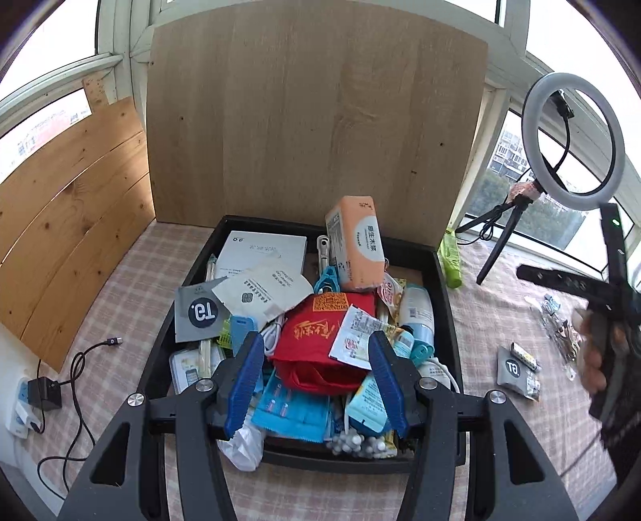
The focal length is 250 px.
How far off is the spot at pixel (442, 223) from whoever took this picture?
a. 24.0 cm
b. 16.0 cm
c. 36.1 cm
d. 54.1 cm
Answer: c
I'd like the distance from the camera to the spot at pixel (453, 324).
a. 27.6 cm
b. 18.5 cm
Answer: a
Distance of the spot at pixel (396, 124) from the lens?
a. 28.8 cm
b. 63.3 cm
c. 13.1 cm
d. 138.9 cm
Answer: a
